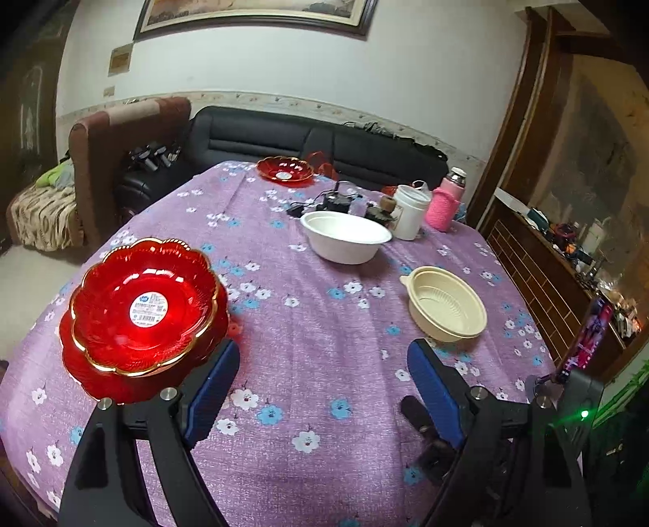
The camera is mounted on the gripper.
(1) quick q: point (x=310, y=144) under 100 cm from the cam? Return a boolean.
Solution: False
(2) Find which of point (x=196, y=251) and point (x=341, y=450) lies farther from the camera.
Solution: Point (x=196, y=251) is further away.
(3) At what distance from the camera does point (x=157, y=179) appear? Use centimetres.
Solution: Around 105 cm.
(4) whether point (x=458, y=110) is farther from the viewer than point (x=478, y=163)
Return a boolean.
Solution: False
(5) Taking depth into account, what's the distance between point (x=341, y=450) and point (x=288, y=145)? Use centimetres.
Solution: 153 cm
